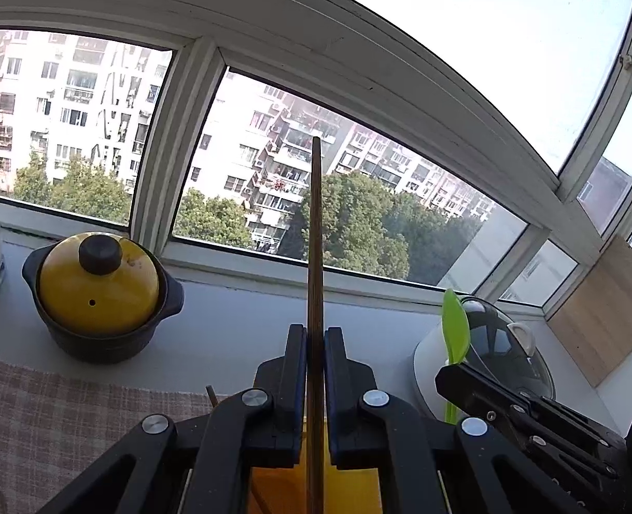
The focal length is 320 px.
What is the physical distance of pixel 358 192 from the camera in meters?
0.543

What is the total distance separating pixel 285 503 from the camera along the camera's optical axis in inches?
10.48

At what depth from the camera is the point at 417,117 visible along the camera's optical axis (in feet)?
1.314

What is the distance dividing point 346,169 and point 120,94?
0.363 meters

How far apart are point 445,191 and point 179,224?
0.501 m

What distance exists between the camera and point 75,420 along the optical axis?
225mm

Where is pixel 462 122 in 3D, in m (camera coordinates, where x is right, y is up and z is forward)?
(0.223, 0.204, 0.419)

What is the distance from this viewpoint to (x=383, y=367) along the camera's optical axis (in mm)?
521

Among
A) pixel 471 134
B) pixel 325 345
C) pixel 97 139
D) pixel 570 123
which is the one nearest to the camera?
pixel 325 345

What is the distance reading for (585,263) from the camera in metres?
1.028

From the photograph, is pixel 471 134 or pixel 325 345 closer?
pixel 325 345

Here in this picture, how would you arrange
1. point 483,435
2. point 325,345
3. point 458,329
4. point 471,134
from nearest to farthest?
point 483,435
point 325,345
point 458,329
point 471,134

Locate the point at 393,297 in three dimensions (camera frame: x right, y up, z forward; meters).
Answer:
(0.175, -0.091, 0.700)

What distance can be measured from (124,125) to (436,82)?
18.07 inches

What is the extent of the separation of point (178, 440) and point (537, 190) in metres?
0.766

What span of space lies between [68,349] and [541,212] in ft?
3.086

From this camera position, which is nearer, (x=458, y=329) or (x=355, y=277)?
(x=458, y=329)

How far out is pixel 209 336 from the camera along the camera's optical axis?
1.347ft

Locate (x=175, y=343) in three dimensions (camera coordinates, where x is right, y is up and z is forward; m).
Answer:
(-0.181, -0.112, 0.375)

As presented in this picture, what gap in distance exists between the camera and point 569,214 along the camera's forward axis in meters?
0.703

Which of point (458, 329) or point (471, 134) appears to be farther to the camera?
point (471, 134)

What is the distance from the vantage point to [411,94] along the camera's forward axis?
0.373 metres

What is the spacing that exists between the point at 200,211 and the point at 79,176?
0.209 m
